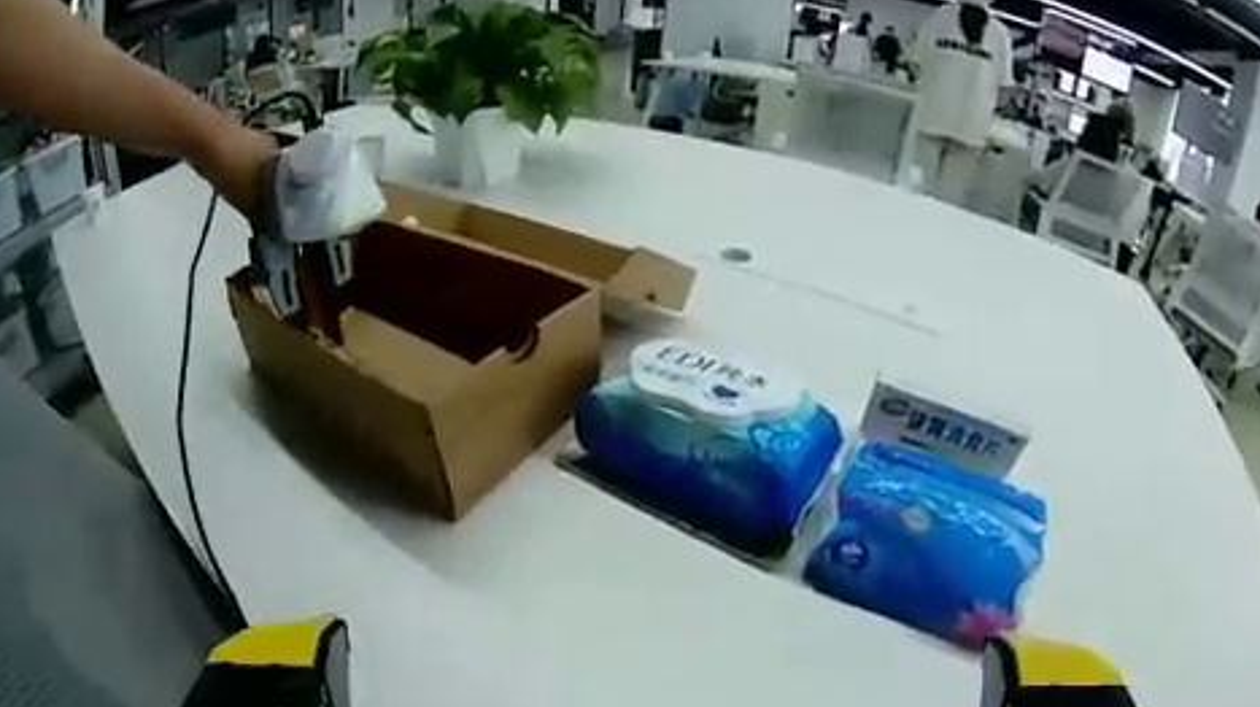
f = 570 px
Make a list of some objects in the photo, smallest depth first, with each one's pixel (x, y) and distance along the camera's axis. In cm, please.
blue wet wipes pack: [929, 543], 26.7 cm
blue wet wipes pack: [737, 451], 30.4 cm
brown cardboard box: [648, 279], 42.5 cm
brown cardboard box: [457, 360], 44.2 cm
green potted plant: [484, 76], 69.8 cm
white office chair: [1085, 214], 210.3 cm
computer monitor: [1099, 66], 219.1 cm
computer monitor: [1061, 41], 225.1 cm

